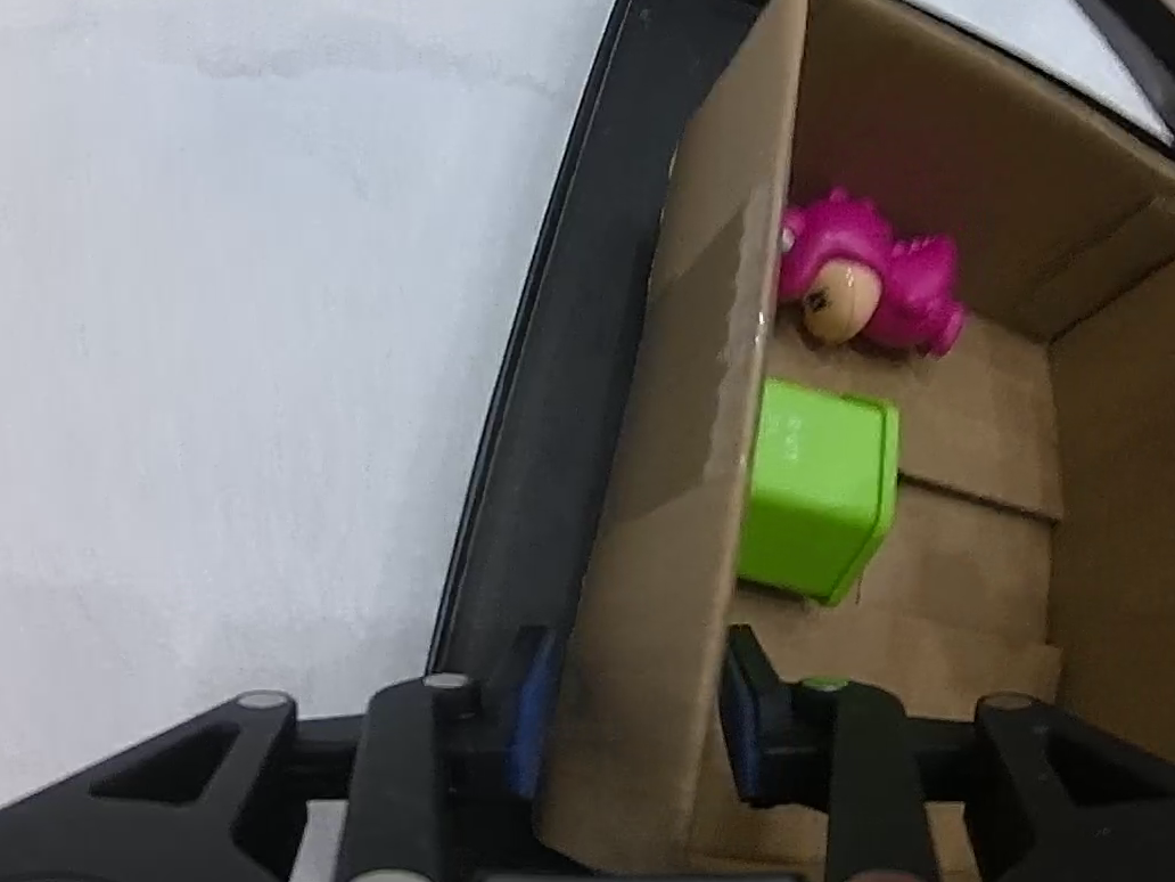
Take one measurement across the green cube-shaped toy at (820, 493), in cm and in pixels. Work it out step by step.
Physical span ~ 5.1 cm
Endpoints: (803, 601), (836, 394)
Span in pixels = sqrt((836 - 803)**2 + (601 - 394)**2) = 210 px
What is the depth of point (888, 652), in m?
0.222
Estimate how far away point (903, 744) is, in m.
0.085
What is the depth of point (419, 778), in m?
0.077
